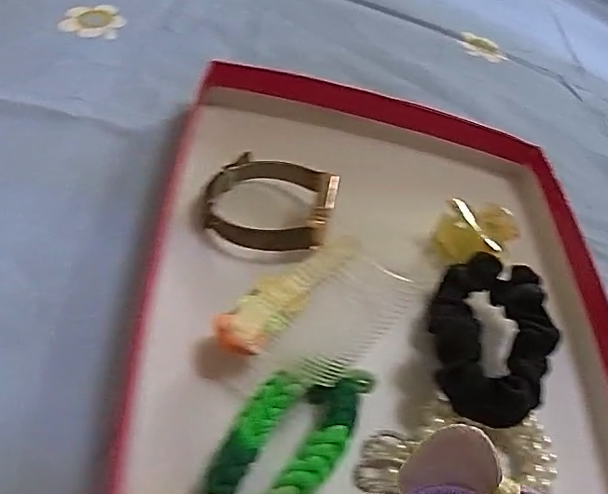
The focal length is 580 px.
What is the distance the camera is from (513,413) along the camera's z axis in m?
0.196

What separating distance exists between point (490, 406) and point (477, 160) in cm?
19.6

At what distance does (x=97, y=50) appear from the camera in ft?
1.096

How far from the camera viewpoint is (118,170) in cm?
27.0

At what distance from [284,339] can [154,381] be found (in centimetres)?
5.5

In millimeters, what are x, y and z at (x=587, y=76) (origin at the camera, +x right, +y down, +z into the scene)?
(272, -184, 514)

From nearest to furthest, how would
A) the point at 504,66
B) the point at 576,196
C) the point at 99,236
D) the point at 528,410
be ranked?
the point at 528,410
the point at 99,236
the point at 576,196
the point at 504,66

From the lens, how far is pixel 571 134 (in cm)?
42.3

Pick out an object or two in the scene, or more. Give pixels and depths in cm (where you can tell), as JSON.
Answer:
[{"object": "red-rimmed tray", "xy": [607, 314], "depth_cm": 25.5}, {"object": "watch band", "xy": [267, 216]}]

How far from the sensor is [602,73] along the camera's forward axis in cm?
54.1

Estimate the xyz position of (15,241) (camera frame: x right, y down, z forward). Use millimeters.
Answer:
(-125, -8, 228)

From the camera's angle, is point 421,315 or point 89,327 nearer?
point 89,327

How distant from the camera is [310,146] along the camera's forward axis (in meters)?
0.317

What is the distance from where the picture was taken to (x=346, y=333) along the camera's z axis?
0.783 feet

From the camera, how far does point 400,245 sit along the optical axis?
11.20 inches

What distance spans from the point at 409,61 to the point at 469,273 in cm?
22.6

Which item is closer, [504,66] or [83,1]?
[83,1]

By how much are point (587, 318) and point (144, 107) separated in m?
0.262
